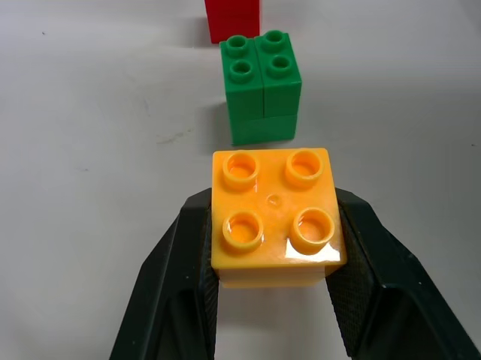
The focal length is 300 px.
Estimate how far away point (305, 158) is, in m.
0.087
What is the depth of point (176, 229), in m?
0.072
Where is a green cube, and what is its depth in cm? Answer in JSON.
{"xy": [243, 80], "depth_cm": 11.7}
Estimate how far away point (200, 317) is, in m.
0.062
